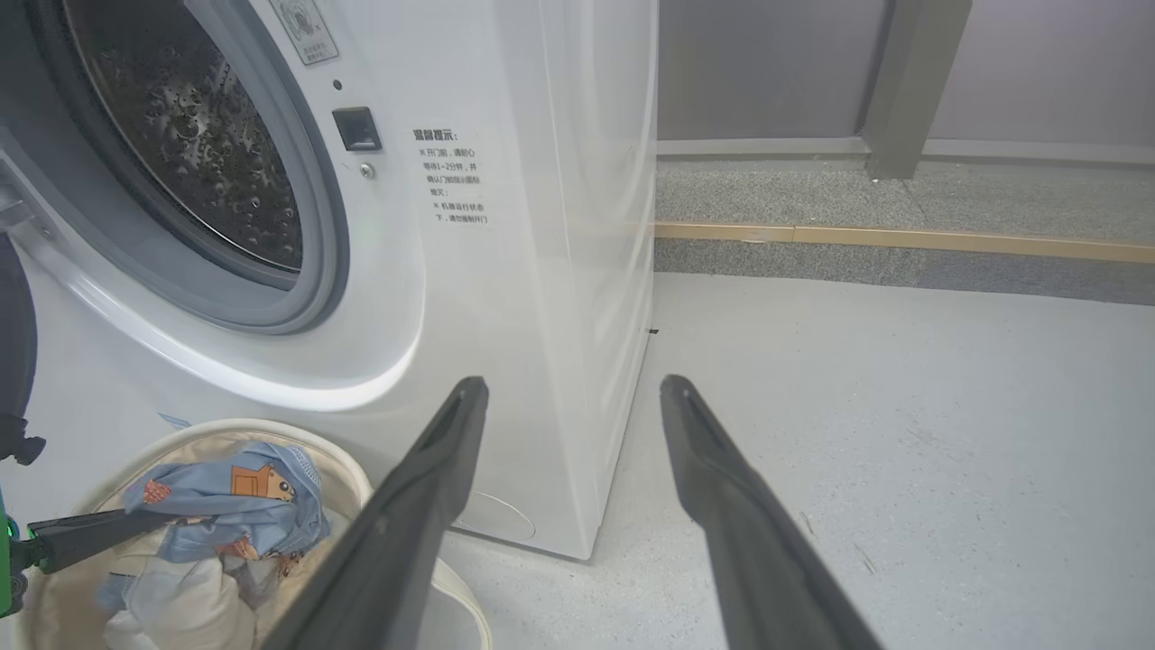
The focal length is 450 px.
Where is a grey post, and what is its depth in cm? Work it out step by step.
Position in the image: (891, 136)
Edge pixels: (877, 77), (941, 93)
Span in the image = sqrt((941 - 877)^2 + (93 - 77)^2) = 66 px
Real span: about 13.2 cm
Depth = focal length * real span / span in the image = 450 * 13.2 / 66 = 90.0 cm
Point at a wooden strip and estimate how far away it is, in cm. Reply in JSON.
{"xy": [976, 242], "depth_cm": 74.6}
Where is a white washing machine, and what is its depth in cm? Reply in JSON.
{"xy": [330, 181], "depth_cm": 26.8}
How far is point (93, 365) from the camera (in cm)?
50.0
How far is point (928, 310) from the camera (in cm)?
77.5
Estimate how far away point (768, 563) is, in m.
0.066
